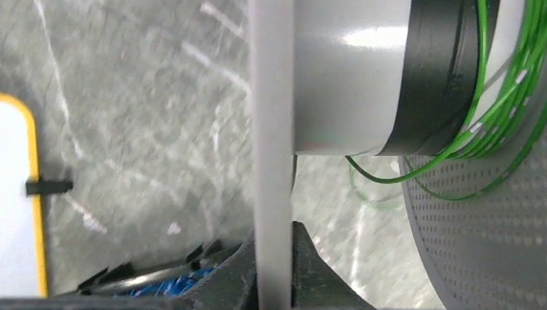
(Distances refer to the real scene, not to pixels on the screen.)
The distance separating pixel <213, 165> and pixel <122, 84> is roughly 11.3 cm.
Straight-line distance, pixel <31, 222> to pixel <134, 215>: 8.6 cm.
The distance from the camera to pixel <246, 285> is 8.6 cm.
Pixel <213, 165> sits 39.3 cm from the camera.
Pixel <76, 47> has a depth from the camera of 40.1 cm.
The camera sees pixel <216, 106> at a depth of 39.1 cm.
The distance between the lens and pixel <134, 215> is 40.0 cm.
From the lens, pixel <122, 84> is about 39.8 cm away.
